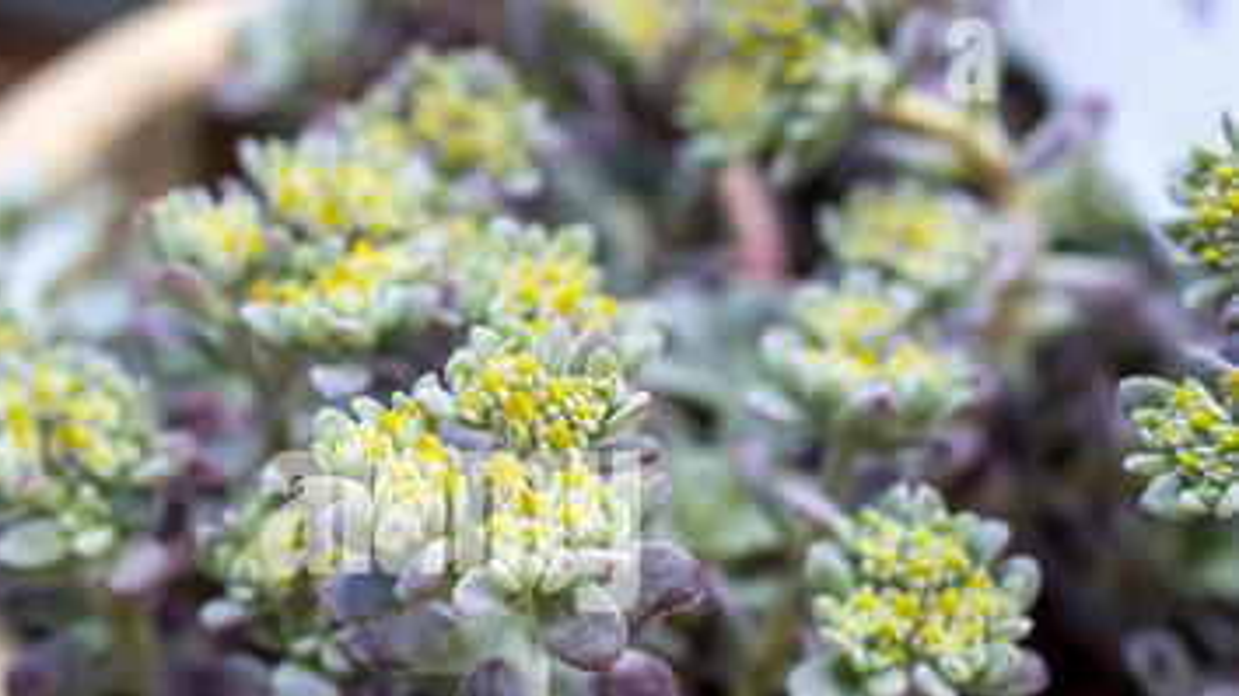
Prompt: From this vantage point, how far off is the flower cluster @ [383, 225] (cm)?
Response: 37.8 cm

